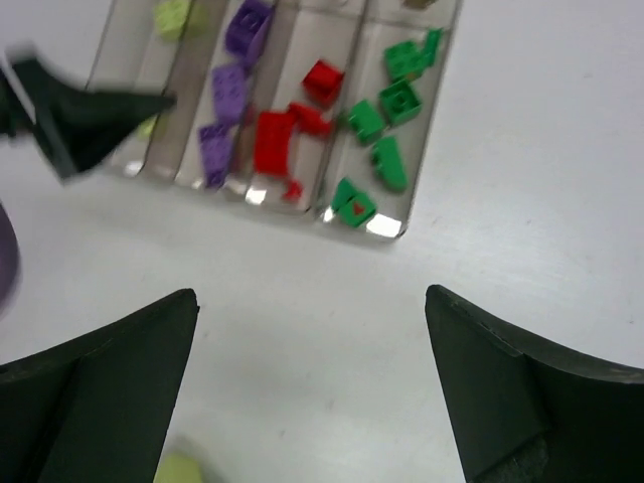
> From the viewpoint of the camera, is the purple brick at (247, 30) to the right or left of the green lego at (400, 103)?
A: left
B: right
A
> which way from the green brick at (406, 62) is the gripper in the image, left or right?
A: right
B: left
B
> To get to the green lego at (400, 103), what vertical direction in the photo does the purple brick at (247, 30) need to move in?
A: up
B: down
B
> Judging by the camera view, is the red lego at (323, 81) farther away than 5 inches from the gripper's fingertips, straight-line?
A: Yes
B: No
A
